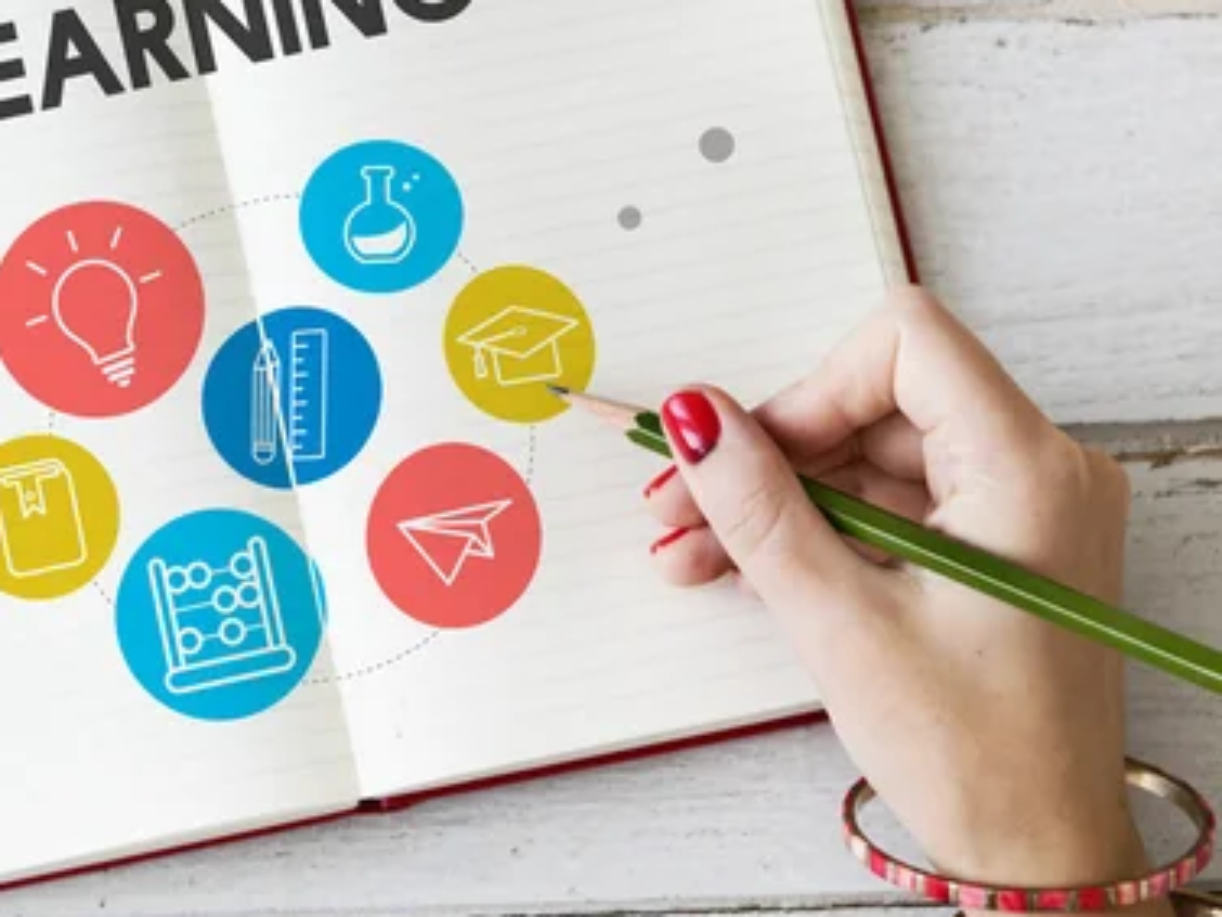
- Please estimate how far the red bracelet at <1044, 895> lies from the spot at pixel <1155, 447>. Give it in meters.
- about 0.112 m
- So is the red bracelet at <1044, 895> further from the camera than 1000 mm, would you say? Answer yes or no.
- no
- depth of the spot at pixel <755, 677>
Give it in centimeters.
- about 59.7 cm
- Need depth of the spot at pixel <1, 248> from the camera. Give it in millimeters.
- about 601 mm
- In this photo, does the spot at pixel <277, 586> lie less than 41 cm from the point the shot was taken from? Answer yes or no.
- no
